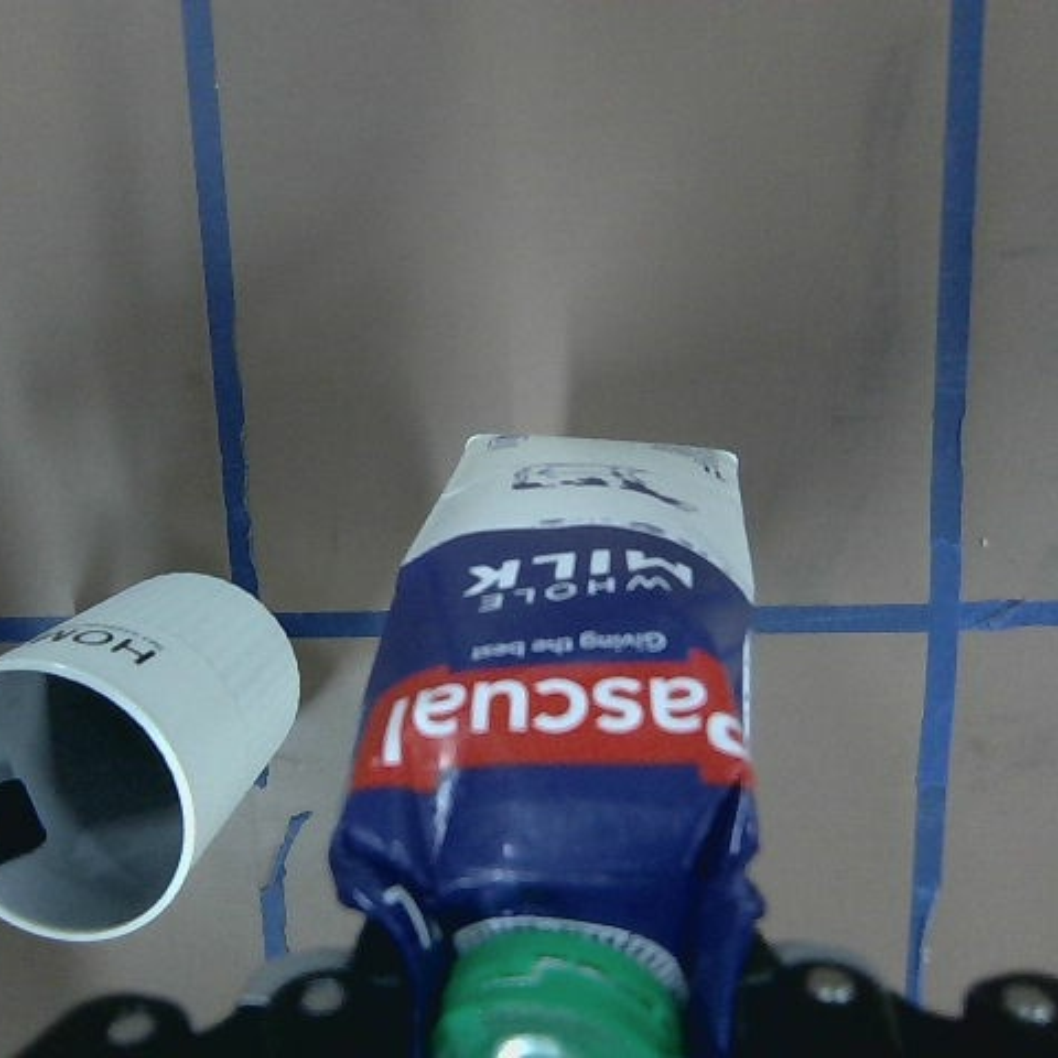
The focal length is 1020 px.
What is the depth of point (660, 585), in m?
0.161
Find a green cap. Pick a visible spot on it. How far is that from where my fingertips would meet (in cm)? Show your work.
Where the fingertips would meet: pixel (541, 900), depth: about 16.0 cm
Green cap: pixel (536, 992), depth: about 11.6 cm
Ahead = object depth - fingertip depth = 11.6 - 16.0 = -4.4 cm
Right of the fingertips: about -0.4 cm
Down from the fingertips: about -0.5 cm
Distance = sqrt(ahead^2 + right^2 + down^2) = sqrt((-4.4)^2 + (-0.4)^2 + (-0.5)^2) = 4.4 cm
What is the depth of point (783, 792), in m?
0.368
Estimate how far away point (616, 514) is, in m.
0.187
